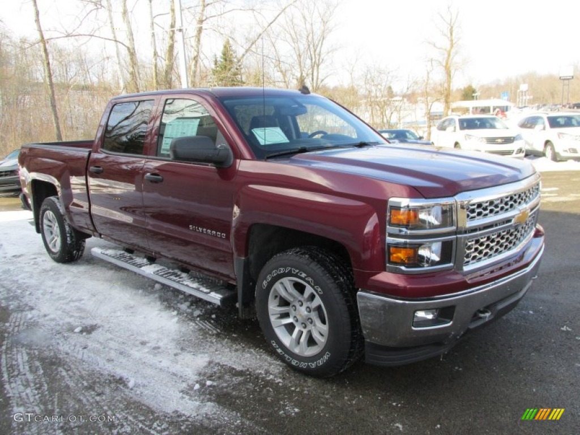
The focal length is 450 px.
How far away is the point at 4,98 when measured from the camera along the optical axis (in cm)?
2536

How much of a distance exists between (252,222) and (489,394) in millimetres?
1833

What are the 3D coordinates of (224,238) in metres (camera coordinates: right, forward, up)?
(-0.49, 3.37, -0.15)

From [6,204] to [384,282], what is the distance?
37.3 feet

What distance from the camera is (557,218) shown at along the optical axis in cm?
702

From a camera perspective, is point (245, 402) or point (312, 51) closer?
point (245, 402)

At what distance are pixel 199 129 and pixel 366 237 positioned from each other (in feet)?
5.92

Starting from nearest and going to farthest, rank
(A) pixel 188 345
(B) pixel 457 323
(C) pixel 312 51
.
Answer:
(B) pixel 457 323 → (A) pixel 188 345 → (C) pixel 312 51

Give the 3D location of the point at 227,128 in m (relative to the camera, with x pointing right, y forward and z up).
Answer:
(-0.47, 3.37, 0.66)

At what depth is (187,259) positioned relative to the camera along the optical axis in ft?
12.5

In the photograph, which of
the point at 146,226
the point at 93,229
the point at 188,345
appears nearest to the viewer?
the point at 188,345

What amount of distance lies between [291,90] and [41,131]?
2627 centimetres

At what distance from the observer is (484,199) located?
252cm

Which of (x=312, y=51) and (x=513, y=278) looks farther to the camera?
(x=312, y=51)

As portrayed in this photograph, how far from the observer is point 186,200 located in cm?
360

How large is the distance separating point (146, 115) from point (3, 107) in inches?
1036

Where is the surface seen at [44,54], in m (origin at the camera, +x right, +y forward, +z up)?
(-7.58, 13.98, 5.05)

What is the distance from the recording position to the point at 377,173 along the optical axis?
262cm

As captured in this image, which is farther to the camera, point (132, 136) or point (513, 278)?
point (132, 136)

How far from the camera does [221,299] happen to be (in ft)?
11.3

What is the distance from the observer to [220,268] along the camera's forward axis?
351cm

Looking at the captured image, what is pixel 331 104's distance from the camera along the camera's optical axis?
14.5 ft

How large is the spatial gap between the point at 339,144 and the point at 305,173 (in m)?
1.04
